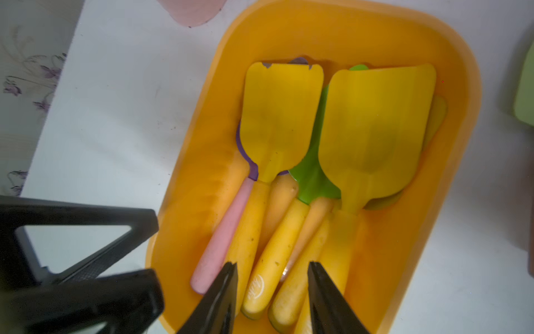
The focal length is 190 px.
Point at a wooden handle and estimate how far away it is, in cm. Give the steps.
Pixel: (271, 263)
Edges: (262, 253), (286, 264)
Span in pixels = sqrt((286 - 262)^2 + (264 - 253)^2) = 26 px
Actual span ≈ 2.2 cm
Distance = focal length * actual span / span in pixels = 190 * 2.2 / 26 = 16.1 cm
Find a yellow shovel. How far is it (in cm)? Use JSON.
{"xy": [282, 87], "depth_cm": 16.0}
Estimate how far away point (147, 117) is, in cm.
23.1
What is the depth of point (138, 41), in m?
0.241
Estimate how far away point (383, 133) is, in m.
0.137
